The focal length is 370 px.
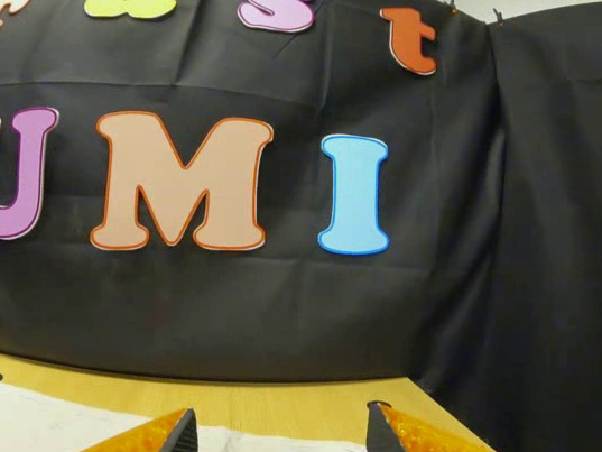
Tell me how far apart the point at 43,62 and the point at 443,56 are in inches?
38.25

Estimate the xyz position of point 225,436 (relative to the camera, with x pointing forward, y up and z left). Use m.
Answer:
(0.456, -0.367, 0.113)

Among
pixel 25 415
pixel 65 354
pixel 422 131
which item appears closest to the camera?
pixel 25 415

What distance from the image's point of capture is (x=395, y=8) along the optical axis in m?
0.783

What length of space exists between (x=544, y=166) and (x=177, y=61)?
2.893 feet

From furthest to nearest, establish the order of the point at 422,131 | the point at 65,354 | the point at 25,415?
the point at 422,131 → the point at 65,354 → the point at 25,415

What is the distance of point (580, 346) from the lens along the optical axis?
23.45 inches

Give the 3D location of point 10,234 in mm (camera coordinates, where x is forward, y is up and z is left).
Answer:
(536, -3, 567)

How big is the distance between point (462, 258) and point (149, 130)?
75.8cm

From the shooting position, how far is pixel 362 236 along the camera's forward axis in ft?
2.387

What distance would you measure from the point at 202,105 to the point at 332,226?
0.369 meters

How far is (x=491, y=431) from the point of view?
2.412 feet

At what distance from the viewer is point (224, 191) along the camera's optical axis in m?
0.650

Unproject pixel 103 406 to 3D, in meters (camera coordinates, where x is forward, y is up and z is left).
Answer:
(0.479, -0.349, 0.343)

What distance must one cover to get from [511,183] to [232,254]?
73.5 centimetres

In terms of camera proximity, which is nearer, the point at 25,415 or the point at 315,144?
the point at 25,415

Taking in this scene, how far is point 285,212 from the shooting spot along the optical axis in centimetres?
68.6

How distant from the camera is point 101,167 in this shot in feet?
1.925

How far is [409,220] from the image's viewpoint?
2.494 feet

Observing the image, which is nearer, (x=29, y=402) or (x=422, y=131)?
(x=29, y=402)

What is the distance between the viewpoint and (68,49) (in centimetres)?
55.2

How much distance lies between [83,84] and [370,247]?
70.3 centimetres
